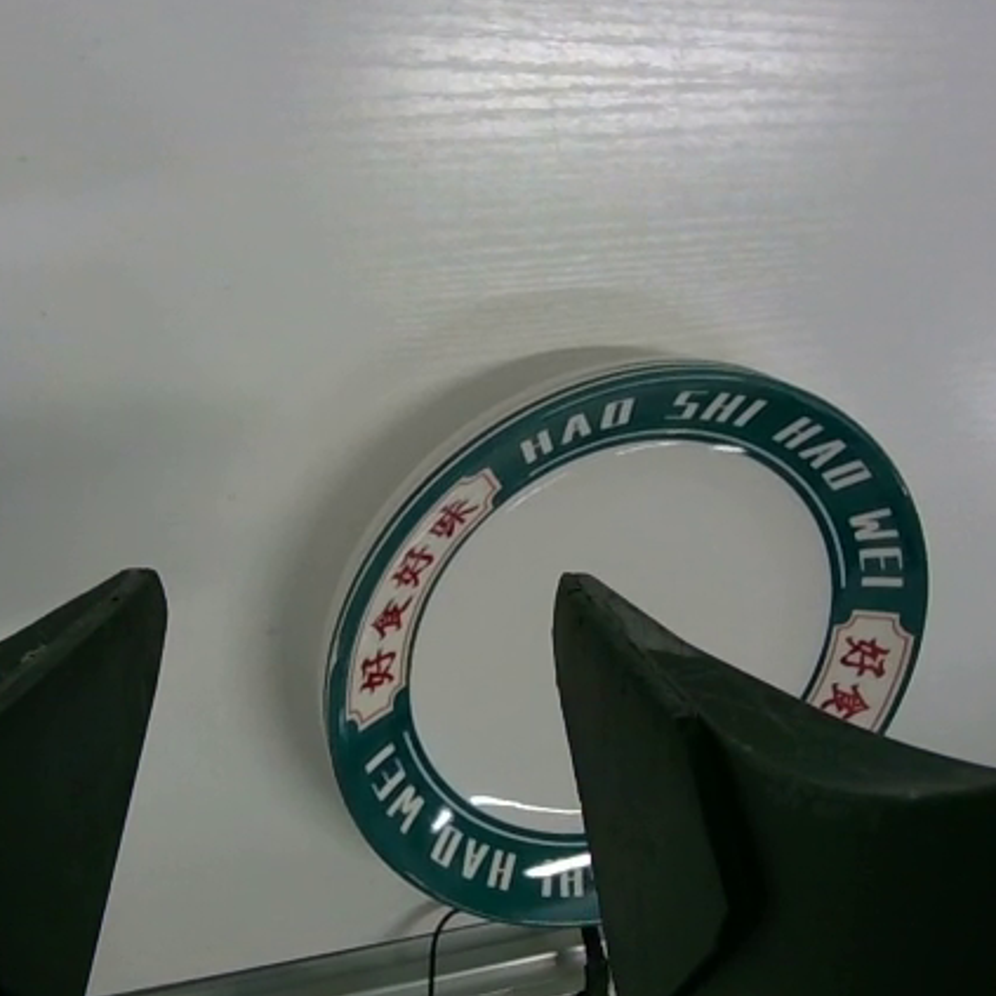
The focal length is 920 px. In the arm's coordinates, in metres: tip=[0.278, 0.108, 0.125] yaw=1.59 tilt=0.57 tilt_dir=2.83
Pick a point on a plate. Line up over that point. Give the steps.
Plate: pixel (700, 486)
Where the gripper would land: (284, 409)
Gap right in the image ≈ 0.125 m
Gap up in the image ≈ -0.030 m
Image right, in the arm's axes = (cos(yaw), sin(yaw)) = (cos(1.59), sin(1.59)) = (-0.019, 1.000)
Image up, in the arm's axes = (-sin(yaw), cos(yaw)) = (-1.000, -0.019)
Move = gap right · image right + gap up · image up = 0.125 · (-0.019, 1.000) + (-0.030) · (-1.000, -0.019) = (0.028, 0.126) m
New position = tip + move = (0.278, 0.108) + (0.028, 0.126) = (0.306, 0.234) m
Distance to move = √(0.028² + 0.126²) = 0.129 m
Already lined up (within 0.02 m)? 0.129 ≥ 0.02, so no
